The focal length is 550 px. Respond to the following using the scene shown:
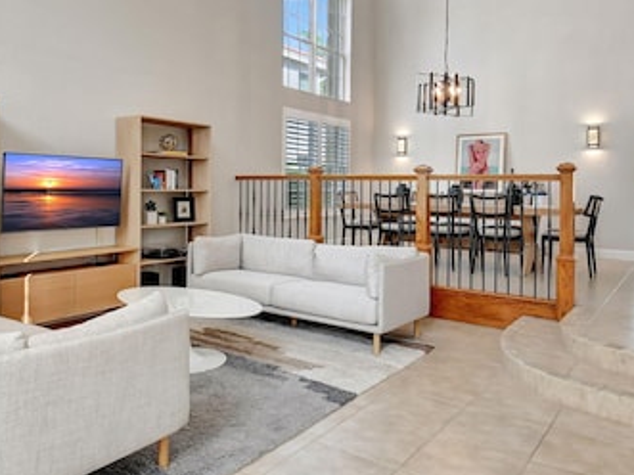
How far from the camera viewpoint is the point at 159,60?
19.6 feet

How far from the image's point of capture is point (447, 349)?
450 centimetres

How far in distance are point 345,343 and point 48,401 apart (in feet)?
9.25

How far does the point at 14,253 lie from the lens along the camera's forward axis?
484 centimetres

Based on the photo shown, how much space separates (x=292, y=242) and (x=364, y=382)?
70.0 inches

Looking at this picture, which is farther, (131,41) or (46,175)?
(131,41)

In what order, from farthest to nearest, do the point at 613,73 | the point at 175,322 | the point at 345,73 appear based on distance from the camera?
the point at 345,73
the point at 613,73
the point at 175,322

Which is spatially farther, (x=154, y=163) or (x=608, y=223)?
(x=608, y=223)

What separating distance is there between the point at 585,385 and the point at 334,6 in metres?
7.35

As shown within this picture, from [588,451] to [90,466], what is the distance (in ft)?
7.81

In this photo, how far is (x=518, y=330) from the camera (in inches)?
179

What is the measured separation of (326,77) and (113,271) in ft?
16.6

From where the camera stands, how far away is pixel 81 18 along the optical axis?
202 inches

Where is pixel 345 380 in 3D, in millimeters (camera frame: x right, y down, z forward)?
(185, 940, 3809)

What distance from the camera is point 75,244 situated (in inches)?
211

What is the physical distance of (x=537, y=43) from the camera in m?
8.13

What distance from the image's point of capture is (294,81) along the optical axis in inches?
317

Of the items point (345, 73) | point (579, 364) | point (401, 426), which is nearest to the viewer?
point (401, 426)

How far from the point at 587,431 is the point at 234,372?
85.1 inches

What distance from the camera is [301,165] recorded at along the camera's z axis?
27.2 feet

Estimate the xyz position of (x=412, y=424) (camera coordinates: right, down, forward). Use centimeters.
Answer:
(52, 102, 319)

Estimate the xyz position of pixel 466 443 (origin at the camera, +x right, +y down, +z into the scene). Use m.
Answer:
(0.76, 1.04, 2.98)

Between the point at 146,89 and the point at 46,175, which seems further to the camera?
the point at 146,89
